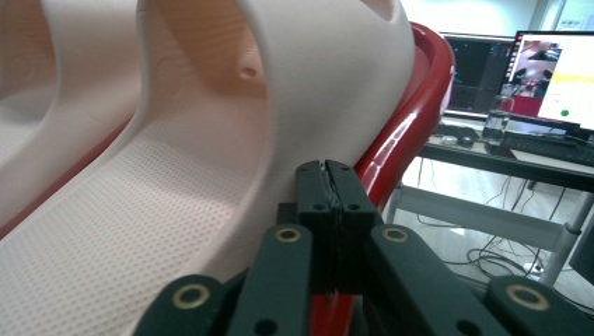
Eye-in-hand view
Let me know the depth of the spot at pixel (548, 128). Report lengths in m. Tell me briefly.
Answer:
Roughly 1.29 metres.
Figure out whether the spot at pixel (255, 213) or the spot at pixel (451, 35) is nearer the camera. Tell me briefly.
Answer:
The spot at pixel (255, 213) is nearer.
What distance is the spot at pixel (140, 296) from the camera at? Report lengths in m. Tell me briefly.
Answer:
The spot at pixel (140, 296) sits about 0.11 metres away.
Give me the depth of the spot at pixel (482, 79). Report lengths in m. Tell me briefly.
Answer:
The spot at pixel (482, 79) sits about 1.36 metres away.
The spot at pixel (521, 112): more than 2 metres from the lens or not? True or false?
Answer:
false
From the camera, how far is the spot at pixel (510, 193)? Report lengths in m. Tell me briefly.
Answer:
1.73 metres.
